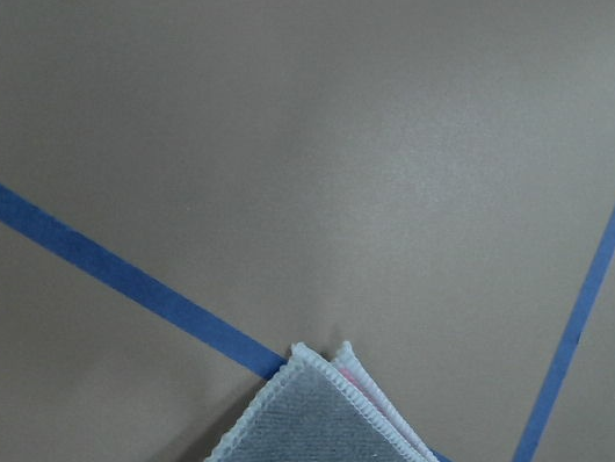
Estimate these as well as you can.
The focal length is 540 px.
I want to know how far point (196, 242) is from point (537, 361). Use a full sentence. Answer: The real-world distance between point (196, 242) and point (537, 361) is approximately 16.3 centimeters.
Estimate depth: point (498, 194). Tell me briefly. Answer: The picture puts point (498, 194) at a depth of 24.6 centimeters.
the depth at point (302, 336)? Use a full sentence. Answer: Seen from the camera, point (302, 336) lies at a depth of 20.7 centimeters.
Depth-wise, which is further back, point (537, 361) or point (299, 441)? Use a full sentence. Answer: Depth comparison of point (537, 361) and point (299, 441): the farther is point (537, 361).
Can you tell how far point (382, 300) is from the camera? Use a full sentence. Answer: Relative to the camera, point (382, 300) sits at a depth of 22.1 centimeters.
How much is the distance from point (498, 194) to point (299, 441)? Tell me briefly. Answer: Point (498, 194) and point (299, 441) are 13.8 centimeters apart.
How far from point (302, 336) is point (382, 300)? Use a full sentence. Answer: A string stretched from point (382, 300) to point (302, 336) would measure 3.7 centimeters.
